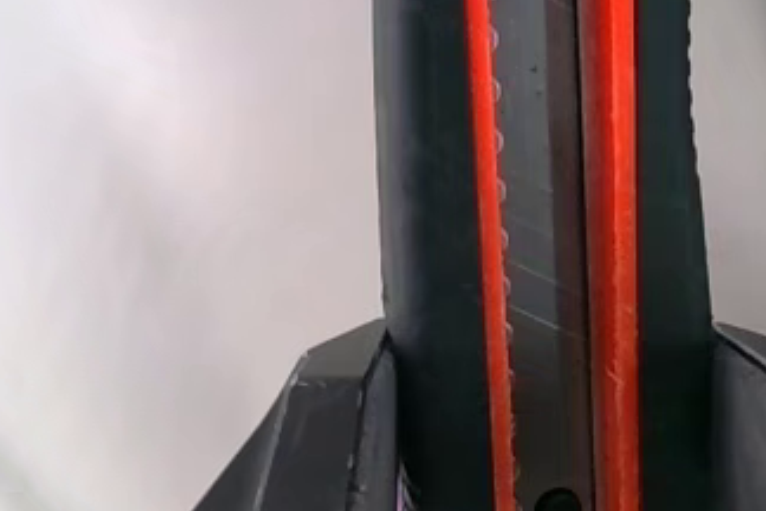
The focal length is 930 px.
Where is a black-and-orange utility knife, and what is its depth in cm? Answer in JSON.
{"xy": [537, 173], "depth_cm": 9.6}
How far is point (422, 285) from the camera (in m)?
0.088
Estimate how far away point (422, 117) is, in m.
0.088
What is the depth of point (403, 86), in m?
0.088
